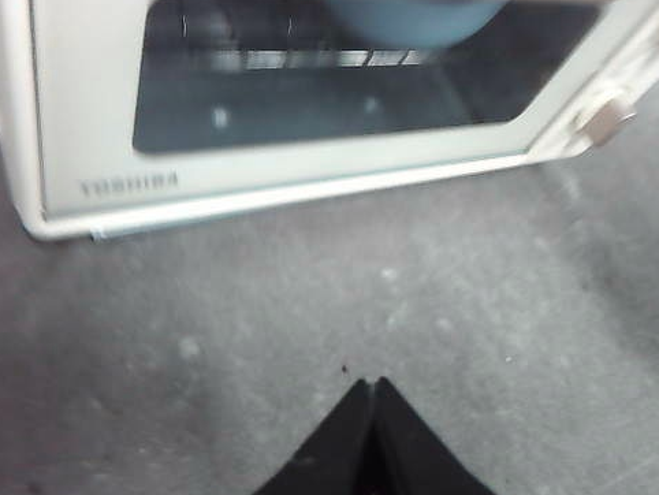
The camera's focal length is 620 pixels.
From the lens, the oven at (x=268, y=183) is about 32.3 cm away.
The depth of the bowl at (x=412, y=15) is 28.0 cm.
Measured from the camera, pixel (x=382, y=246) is 37.9 cm away.
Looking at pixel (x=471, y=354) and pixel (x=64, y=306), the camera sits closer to pixel (x=64, y=306).
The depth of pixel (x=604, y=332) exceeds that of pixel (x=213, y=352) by 9.1 cm.
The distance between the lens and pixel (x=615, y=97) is 37.5 cm.
